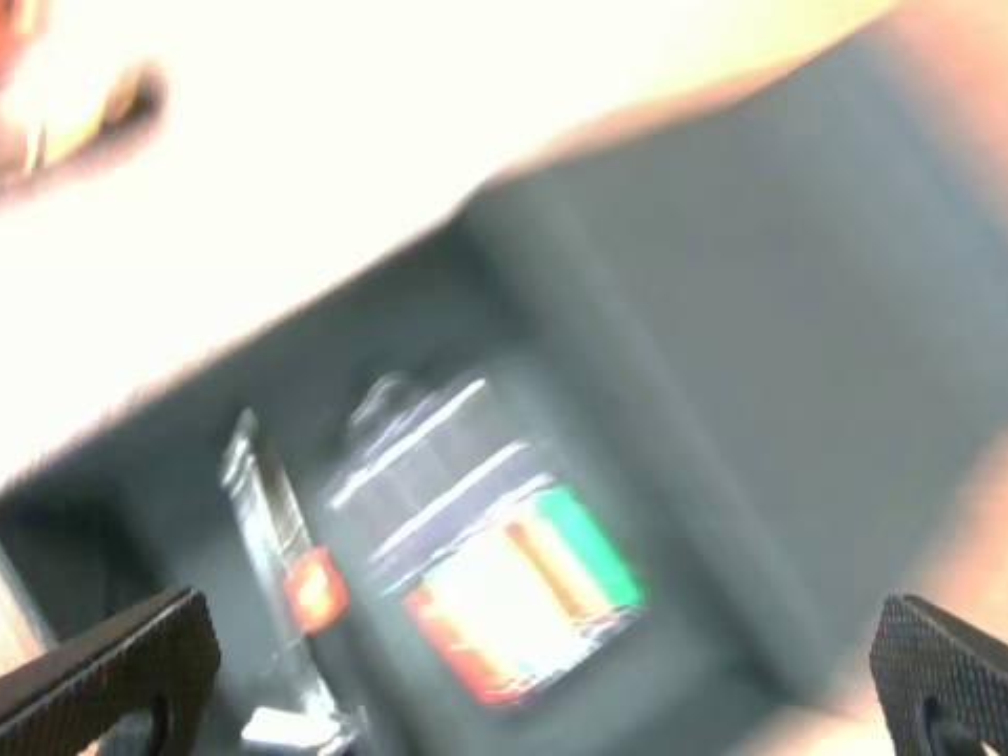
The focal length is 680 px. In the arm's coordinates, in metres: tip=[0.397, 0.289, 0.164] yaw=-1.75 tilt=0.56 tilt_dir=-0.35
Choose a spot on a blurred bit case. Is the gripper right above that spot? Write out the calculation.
Blurred bit case: pixel (500, 557)
Spot straight below the gripper: (499, 518)
Gap right in the picture ≈ 0.001 m
Gap up in the picture ≈ -0.015 m
Picture right, in the arm's axes = (cos(yaw), sin(yaw)) = (cos(-1.75), sin(-1.75)) = (-0.178, -0.984)
Picture up, in the arm's axes = (-sin(yaw), cos(yaw)) = (0.984, -0.178)
Move = gap right × picture right + gap up × picture up = 0.001 × (-0.178, -0.984) + (-0.015) × (0.984, -0.178) = (-0.015, 0.002) m
Target = tip + move = (0.397, 0.289) + (-0.015, 0.002) = (0.382, 0.291) m
Distance to move = √((-0.015)² + 0.002²) = 0.015 m
Lined up (within 0.02 m)? 0.015 < 0.02, so yes
